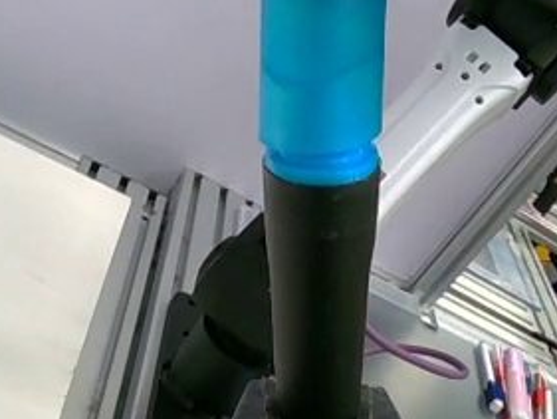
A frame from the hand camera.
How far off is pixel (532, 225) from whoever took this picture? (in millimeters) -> 1256
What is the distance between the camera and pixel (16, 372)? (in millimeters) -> 491
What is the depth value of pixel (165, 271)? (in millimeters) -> 659
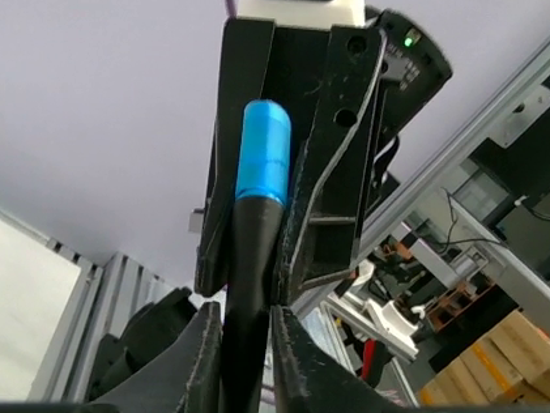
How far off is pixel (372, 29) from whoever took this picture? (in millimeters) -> 208
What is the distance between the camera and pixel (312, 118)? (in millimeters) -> 209
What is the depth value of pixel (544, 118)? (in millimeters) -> 871
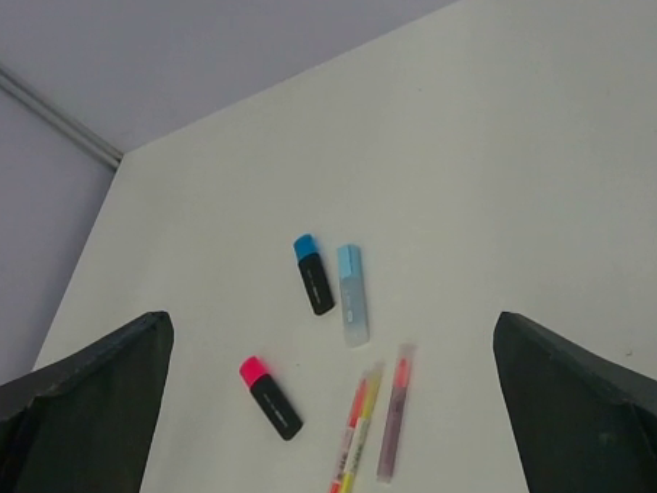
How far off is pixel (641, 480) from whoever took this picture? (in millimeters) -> 78
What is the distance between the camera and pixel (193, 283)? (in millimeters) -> 764
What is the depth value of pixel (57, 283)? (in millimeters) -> 1008
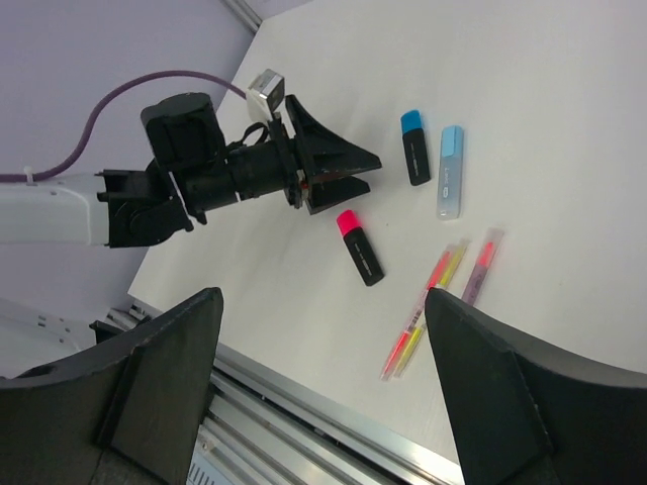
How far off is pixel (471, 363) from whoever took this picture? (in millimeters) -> 104
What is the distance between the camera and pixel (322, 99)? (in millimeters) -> 656
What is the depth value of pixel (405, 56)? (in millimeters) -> 575
